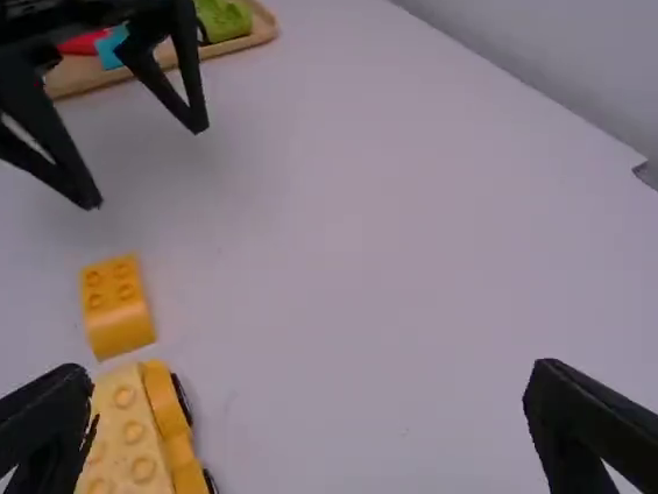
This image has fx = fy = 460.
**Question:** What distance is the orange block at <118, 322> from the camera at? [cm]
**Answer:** 24 cm

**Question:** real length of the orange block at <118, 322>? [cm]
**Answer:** 5 cm

